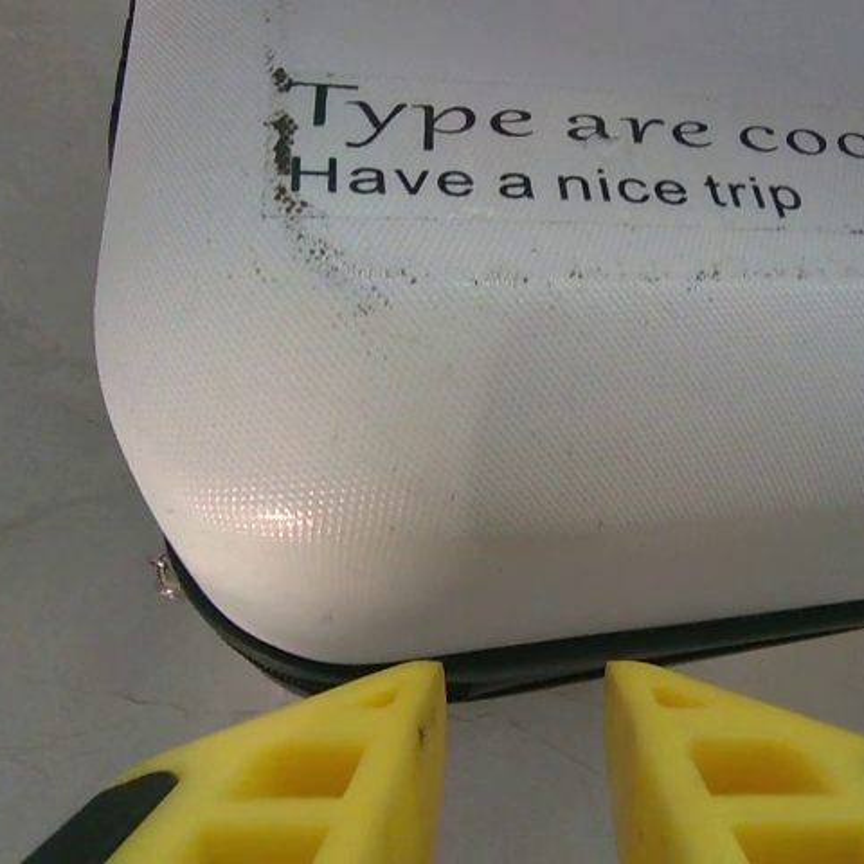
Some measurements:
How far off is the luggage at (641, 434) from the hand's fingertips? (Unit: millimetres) Roughly 40 mm.
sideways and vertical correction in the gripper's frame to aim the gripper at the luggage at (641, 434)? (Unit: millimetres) Right by 17 mm / up by 27 mm.
